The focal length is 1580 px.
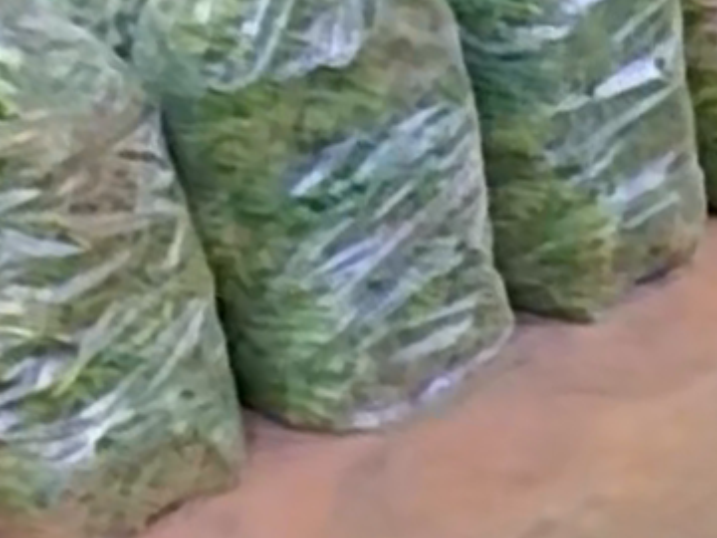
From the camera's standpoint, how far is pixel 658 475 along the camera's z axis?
5.098ft

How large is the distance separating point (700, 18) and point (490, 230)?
45.2cm

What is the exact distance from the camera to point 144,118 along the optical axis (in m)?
1.58

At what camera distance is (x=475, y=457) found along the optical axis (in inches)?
63.36

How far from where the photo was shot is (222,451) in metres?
1.60

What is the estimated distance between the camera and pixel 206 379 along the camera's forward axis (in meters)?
1.60

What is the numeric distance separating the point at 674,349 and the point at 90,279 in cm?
65.4

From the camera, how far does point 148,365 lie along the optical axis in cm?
155.8

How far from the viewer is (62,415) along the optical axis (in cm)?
151.2

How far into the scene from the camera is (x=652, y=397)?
1662mm

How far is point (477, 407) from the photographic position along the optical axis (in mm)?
1690

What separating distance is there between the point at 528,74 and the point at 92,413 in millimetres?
592

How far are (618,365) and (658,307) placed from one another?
0.17 m

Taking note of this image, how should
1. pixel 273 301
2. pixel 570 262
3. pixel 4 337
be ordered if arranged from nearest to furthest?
1. pixel 4 337
2. pixel 273 301
3. pixel 570 262

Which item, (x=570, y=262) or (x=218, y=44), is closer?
(x=218, y=44)

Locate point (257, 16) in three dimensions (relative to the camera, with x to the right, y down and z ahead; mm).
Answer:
(-97, -244, 1543)

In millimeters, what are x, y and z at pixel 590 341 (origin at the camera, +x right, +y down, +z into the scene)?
(270, 85, 1836)

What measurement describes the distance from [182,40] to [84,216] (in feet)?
0.65

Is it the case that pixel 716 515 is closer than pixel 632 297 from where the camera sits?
Yes

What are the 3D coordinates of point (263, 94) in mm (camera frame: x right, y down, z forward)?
(-93, -172, 1571)

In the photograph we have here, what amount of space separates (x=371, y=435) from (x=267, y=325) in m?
0.16

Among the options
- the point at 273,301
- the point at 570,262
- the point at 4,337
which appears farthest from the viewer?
the point at 570,262

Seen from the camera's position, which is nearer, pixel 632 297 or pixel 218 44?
pixel 218 44
